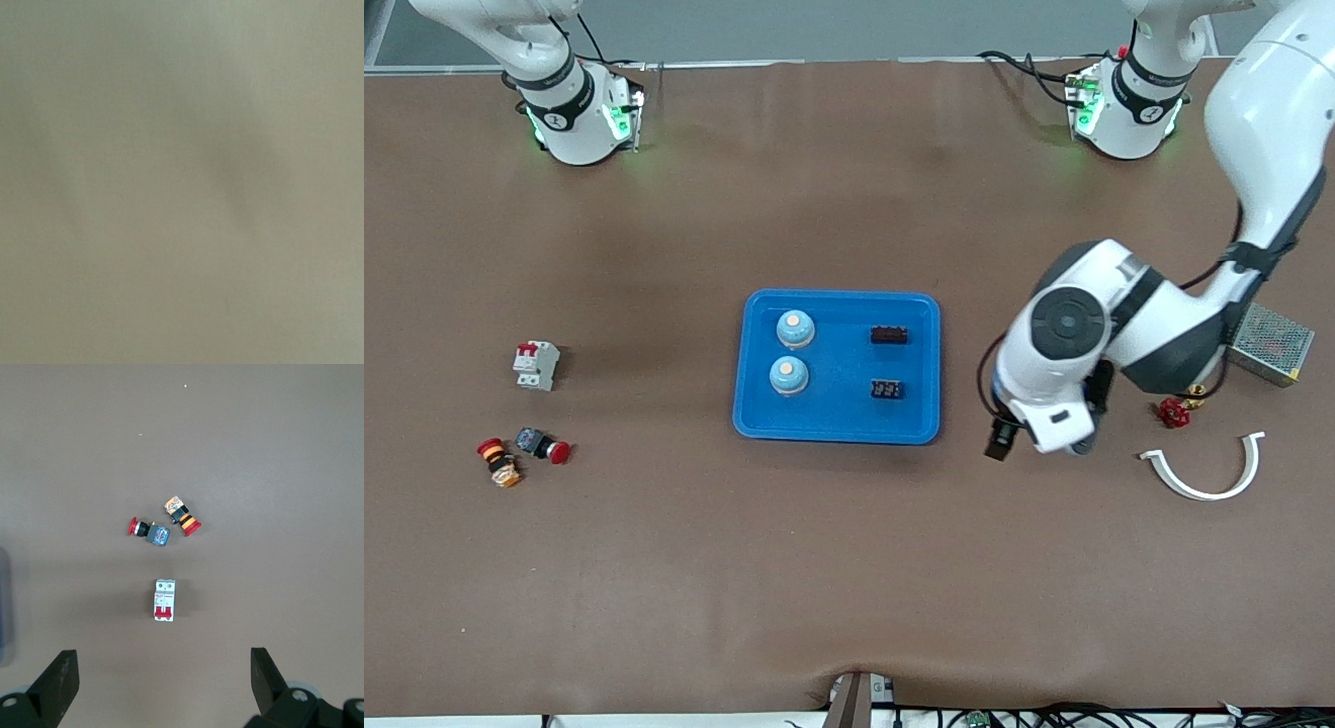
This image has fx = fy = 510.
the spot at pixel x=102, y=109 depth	0.299 meters
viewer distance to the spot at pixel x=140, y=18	0.295 meters
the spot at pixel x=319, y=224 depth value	0.279 meters
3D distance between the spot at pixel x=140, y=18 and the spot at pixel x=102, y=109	0.055 meters
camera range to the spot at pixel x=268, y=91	0.284 meters
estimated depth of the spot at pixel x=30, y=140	0.306 meters
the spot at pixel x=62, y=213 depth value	0.303 meters
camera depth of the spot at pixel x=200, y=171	0.290 meters
